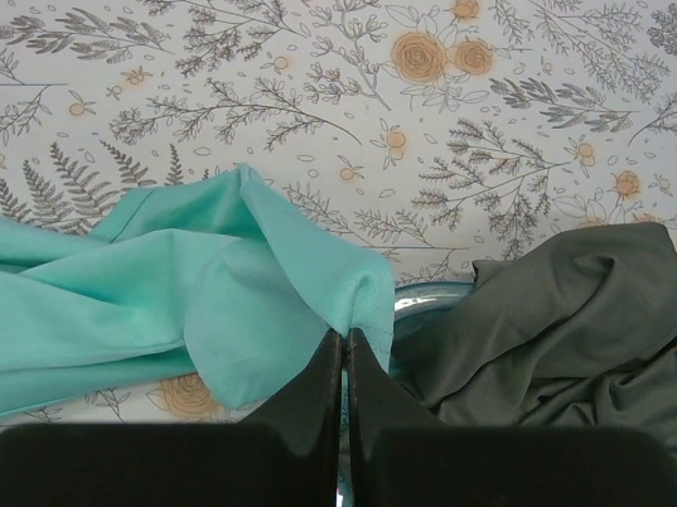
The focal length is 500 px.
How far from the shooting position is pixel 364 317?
6.31 inches

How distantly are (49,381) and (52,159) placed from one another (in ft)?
0.461

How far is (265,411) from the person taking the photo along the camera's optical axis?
0.277 feet

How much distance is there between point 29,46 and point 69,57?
26 mm

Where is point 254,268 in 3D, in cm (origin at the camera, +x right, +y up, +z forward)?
(-3.7, -0.7, 22.1)

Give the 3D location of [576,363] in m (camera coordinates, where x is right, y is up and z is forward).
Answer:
(0.121, -0.056, 0.245)

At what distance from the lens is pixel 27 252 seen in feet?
0.896

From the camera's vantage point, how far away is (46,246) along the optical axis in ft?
0.901

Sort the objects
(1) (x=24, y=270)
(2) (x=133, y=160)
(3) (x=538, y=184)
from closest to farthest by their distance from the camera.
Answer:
(1) (x=24, y=270) < (2) (x=133, y=160) < (3) (x=538, y=184)

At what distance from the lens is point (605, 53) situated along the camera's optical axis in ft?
1.216

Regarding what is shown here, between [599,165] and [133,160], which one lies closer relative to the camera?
[133,160]

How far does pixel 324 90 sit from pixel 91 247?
0.179m

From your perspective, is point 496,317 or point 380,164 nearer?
point 496,317

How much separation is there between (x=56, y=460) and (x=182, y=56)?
347 millimetres

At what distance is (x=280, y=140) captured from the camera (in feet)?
1.085

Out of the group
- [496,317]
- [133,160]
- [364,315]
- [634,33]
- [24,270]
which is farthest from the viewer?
[634,33]

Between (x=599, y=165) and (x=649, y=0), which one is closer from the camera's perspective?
(x=599, y=165)

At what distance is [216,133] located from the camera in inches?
12.88

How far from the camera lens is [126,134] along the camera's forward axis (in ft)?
1.053

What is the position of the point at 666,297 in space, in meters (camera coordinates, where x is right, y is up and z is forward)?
(0.158, -0.021, 0.232)

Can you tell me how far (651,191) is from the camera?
0.351m

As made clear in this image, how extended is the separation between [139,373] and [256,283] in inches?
3.90

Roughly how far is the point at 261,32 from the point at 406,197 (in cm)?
15.1
